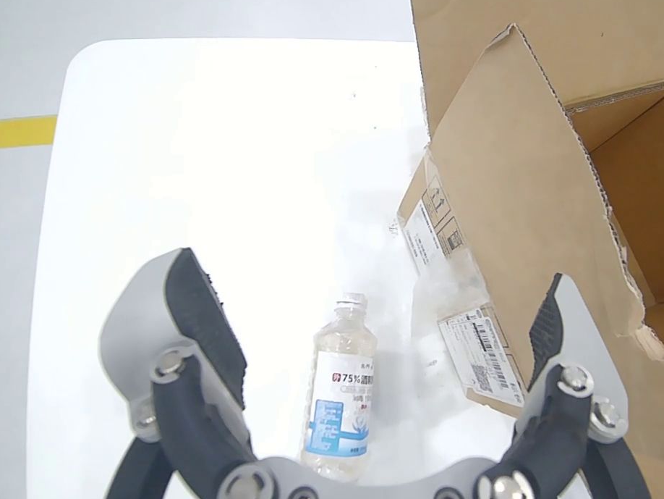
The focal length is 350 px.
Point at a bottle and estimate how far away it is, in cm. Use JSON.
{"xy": [335, 431], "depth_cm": 30.6}
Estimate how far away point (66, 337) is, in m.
0.348
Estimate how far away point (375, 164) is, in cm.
44.5
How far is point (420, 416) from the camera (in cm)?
38.2
